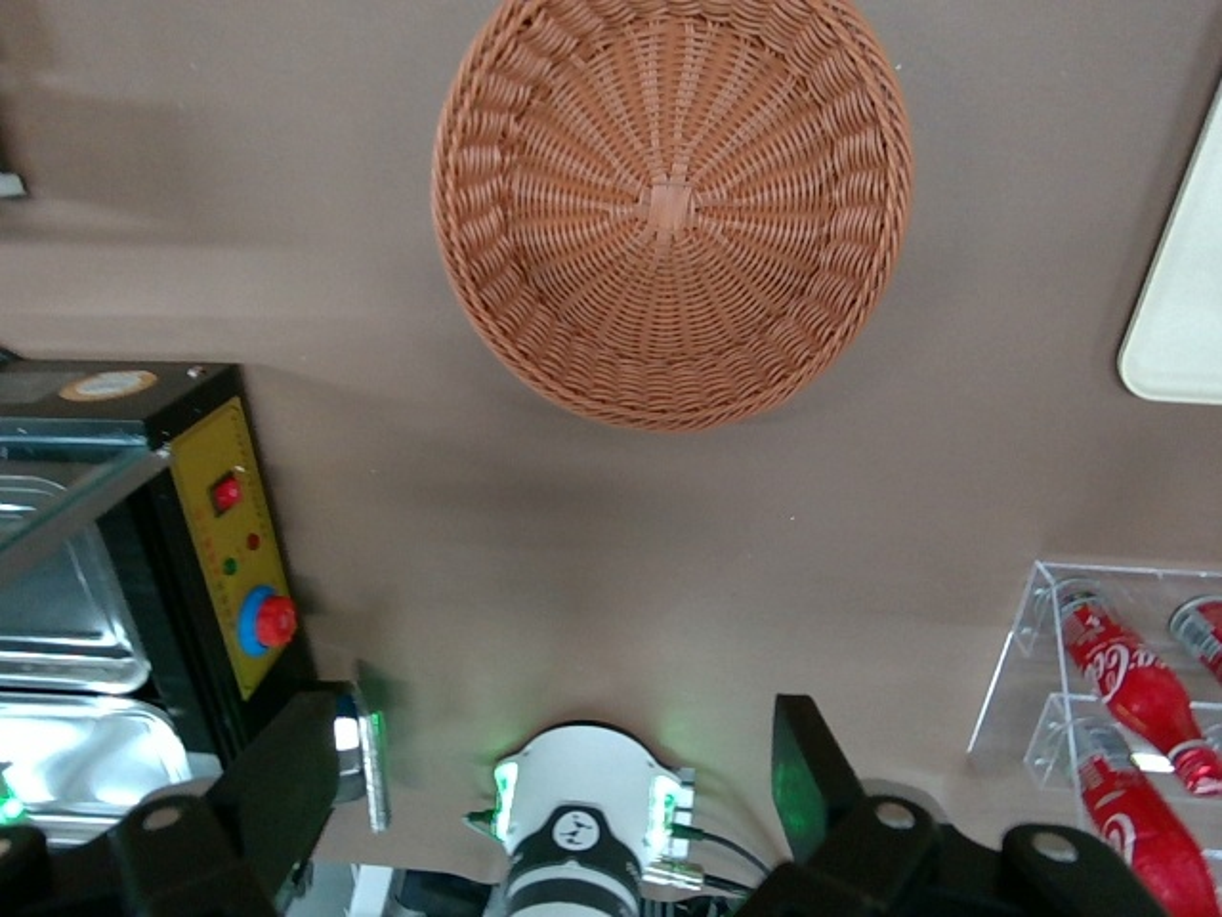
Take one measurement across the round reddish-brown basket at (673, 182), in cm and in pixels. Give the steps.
True size ≈ 29.1 cm
Edge pixels: (434, 214), (905, 214)
Size in the image = 905 - 434 = 471 px
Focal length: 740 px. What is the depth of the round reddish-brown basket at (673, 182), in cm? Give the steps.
Distance = focal length * true size / size in the image = 740 * 29.1 / 471 = 45.7 cm
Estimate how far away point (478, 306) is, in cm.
49.2
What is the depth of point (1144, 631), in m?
0.618
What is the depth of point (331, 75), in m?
0.486
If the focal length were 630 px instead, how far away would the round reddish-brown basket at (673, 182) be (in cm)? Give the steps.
Distance = focal length * true size / size in the image = 630 * 29.1 / 471 = 38.9 cm
